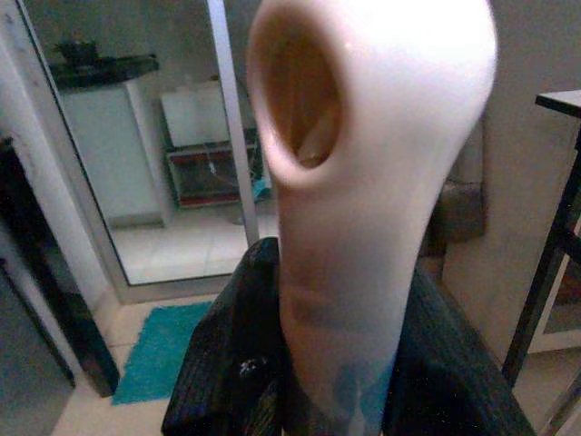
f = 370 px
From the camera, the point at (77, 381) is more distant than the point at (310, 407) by 87.3 cm.
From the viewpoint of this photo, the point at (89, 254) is 102.6 cm away.
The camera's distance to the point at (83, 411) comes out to 88.5 cm.
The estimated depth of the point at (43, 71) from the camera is 85.6 cm.
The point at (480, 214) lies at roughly 85.3 cm from the camera.
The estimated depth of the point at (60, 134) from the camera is 89.8 cm.
